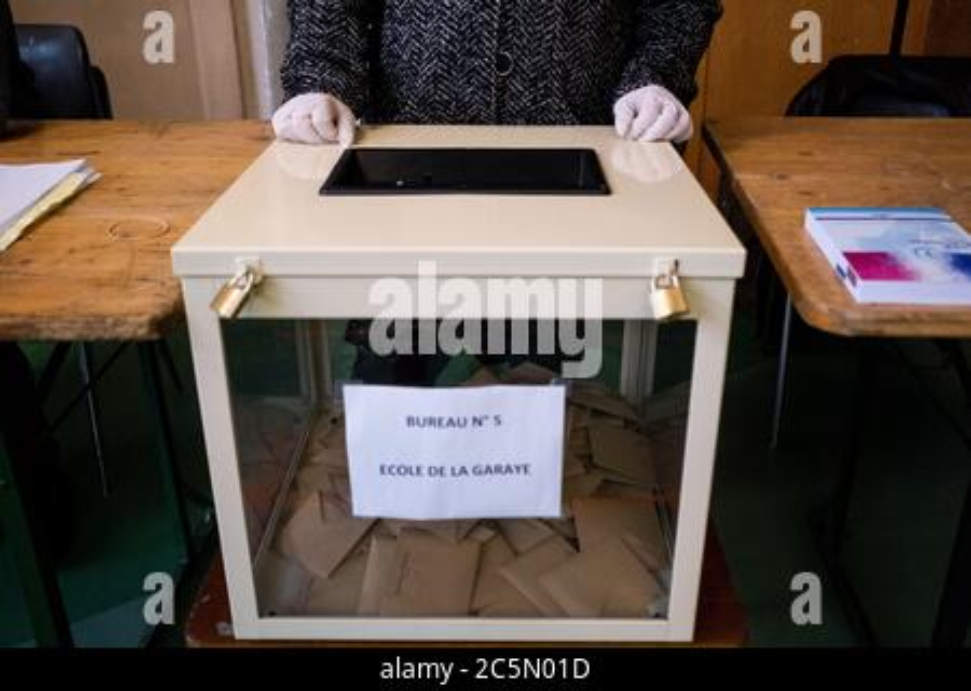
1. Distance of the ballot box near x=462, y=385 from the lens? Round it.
141 cm
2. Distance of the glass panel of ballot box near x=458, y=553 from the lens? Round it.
152 cm
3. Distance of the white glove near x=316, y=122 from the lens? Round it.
170 cm
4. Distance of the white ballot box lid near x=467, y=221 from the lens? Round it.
137 cm
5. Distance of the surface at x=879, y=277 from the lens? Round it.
139 cm
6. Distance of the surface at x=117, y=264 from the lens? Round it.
148 cm
